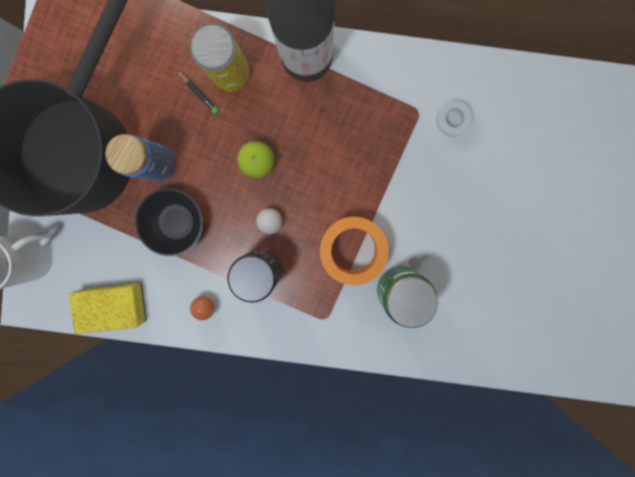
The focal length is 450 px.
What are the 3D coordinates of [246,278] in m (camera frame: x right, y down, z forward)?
(-0.107, 0.060, 0.675)

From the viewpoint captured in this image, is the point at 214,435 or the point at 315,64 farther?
the point at 214,435

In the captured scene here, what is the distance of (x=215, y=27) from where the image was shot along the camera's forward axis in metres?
0.639

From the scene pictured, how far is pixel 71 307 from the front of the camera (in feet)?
2.483

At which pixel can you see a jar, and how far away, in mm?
(140, 158), 640 mm

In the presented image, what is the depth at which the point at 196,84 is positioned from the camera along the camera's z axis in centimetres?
76.5

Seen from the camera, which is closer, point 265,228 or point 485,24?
point 265,228

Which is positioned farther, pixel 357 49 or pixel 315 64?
pixel 357 49

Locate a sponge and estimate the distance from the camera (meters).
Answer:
(107, 308), 0.755 meters

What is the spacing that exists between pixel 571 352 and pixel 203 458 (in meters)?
0.657

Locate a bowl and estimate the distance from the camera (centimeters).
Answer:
[169, 222], 77.8 centimeters

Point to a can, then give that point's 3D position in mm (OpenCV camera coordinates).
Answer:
[254, 275], at (-95, 56, 674)

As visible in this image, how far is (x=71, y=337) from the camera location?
144.8 centimetres

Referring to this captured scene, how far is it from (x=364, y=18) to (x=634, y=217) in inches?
37.57

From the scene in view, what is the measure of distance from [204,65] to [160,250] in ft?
1.009

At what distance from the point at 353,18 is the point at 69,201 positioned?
0.994 meters

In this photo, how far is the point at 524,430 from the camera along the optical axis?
999 mm

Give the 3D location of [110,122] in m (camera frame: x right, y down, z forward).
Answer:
(-0.329, -0.184, 0.718)

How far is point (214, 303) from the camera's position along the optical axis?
0.777 metres

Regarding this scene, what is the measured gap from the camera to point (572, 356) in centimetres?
78.5

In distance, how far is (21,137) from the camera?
30.18 inches
